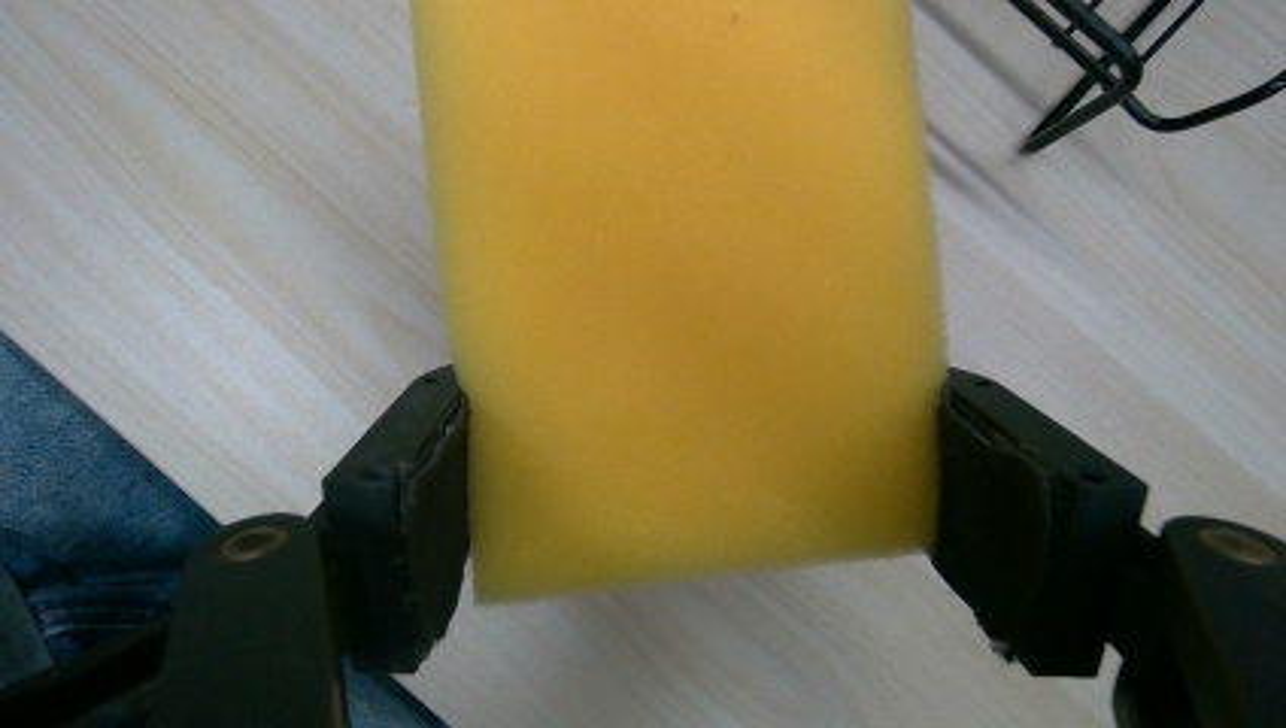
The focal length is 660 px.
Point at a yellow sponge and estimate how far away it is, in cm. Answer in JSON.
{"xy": [690, 262], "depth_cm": 8.9}
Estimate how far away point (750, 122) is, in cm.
8.9
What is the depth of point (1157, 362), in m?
0.18
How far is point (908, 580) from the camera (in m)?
0.17
